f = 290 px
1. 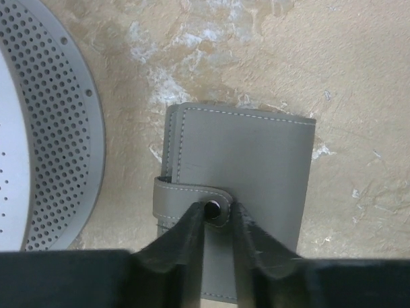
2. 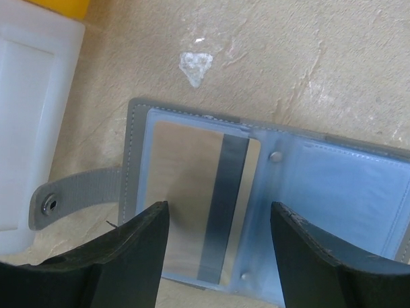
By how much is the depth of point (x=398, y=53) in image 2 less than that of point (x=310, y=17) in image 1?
2.4 cm
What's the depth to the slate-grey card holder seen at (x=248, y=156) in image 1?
Roughly 15.1 cm
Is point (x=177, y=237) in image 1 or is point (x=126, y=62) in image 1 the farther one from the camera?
Point (x=126, y=62) in image 1
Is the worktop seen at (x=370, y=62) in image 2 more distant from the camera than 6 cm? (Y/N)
Y
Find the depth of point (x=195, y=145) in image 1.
Roughly 15.2 cm
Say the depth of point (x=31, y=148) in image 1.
Roughly 10.7 cm
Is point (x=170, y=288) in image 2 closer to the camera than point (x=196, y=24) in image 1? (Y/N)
N
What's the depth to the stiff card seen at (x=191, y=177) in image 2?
Roughly 15.3 cm
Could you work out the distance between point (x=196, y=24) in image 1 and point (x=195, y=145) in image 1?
Roughly 6.5 cm
